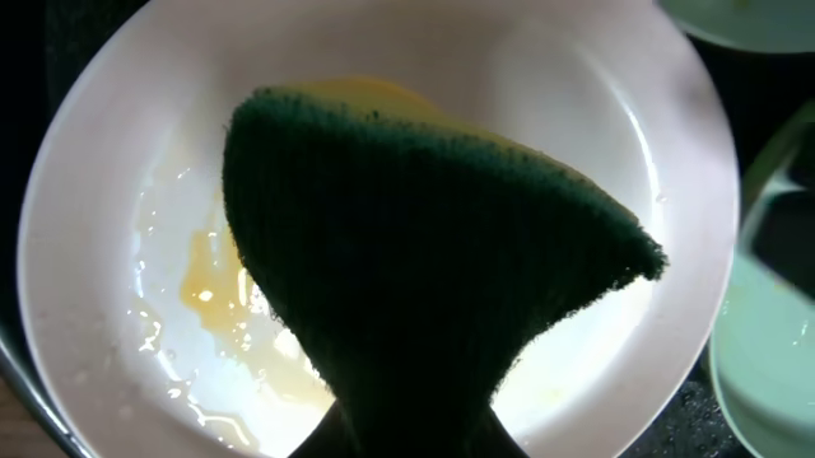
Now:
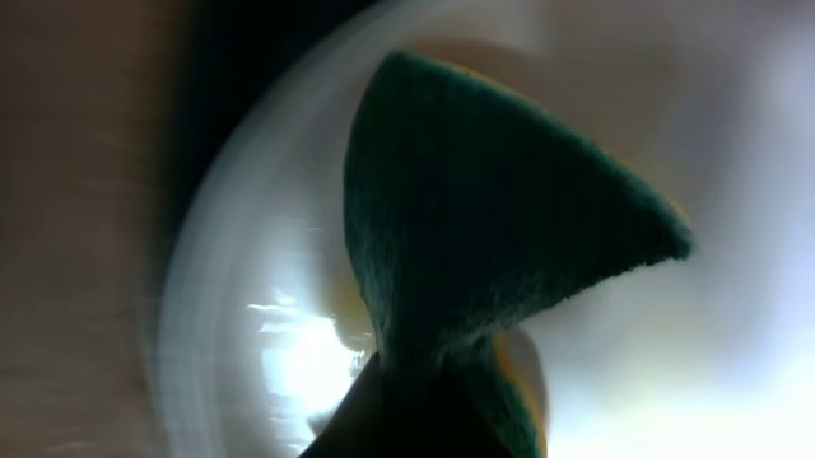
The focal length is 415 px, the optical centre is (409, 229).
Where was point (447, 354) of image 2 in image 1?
on the gripper
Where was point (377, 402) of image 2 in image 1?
on the gripper
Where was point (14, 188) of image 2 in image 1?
out of view
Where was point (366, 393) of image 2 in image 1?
on the gripper
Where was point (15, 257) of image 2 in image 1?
out of view
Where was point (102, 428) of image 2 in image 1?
out of view
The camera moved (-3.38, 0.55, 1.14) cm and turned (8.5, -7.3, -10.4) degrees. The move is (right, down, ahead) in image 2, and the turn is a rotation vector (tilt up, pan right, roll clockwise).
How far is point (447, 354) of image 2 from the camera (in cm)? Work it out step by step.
Same point in image 1: it moves with the camera, so can't triangulate
Depth by eye ~ 8.5 cm
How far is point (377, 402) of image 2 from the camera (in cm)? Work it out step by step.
Same point in image 1: it moves with the camera, so can't triangulate
Depth by eye ~ 7.0 cm
